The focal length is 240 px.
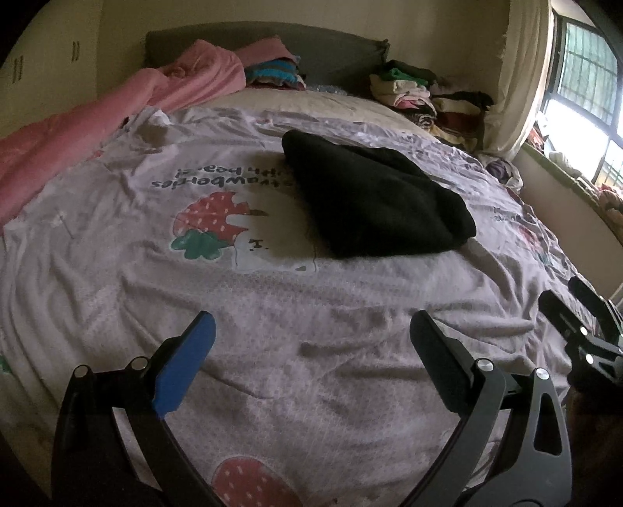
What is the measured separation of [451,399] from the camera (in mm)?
62

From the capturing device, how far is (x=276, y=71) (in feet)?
4.264

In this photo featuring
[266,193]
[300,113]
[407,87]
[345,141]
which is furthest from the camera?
[407,87]

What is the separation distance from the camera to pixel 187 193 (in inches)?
10.74

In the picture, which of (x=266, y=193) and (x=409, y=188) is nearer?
(x=409, y=188)

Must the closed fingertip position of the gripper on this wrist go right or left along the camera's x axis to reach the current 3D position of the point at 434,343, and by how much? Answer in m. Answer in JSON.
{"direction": "right", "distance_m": 0.050}

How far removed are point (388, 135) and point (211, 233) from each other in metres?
0.628

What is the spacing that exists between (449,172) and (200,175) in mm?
582

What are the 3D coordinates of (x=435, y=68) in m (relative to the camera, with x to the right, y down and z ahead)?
(1.309, -1.899, 1.737)

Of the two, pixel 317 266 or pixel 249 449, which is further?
pixel 317 266

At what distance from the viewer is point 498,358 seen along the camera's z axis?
6.13 inches

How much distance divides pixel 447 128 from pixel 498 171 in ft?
1.718

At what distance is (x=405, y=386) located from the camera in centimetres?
14.2

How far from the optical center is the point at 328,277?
0.664ft

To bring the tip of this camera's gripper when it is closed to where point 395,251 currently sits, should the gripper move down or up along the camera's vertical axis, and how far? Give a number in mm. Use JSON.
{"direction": "up", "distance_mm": 32}

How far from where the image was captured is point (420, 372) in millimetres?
148

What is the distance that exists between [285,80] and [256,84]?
203 mm

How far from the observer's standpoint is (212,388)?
0.401 ft

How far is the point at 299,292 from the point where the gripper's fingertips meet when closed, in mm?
56

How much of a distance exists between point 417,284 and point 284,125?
1.722 ft

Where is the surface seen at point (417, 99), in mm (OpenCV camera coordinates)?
(769, -1083, 1376)

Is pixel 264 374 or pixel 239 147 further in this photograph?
pixel 239 147

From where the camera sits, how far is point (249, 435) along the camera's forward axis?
0.350 feet

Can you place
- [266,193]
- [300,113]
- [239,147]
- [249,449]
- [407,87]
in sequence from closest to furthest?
[249,449] → [266,193] → [239,147] → [300,113] → [407,87]

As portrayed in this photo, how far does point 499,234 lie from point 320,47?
2008 millimetres

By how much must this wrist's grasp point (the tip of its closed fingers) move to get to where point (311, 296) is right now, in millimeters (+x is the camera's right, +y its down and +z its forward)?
(1, 3, 54)

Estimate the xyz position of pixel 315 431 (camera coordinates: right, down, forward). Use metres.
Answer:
(0.003, 0.111, 0.115)
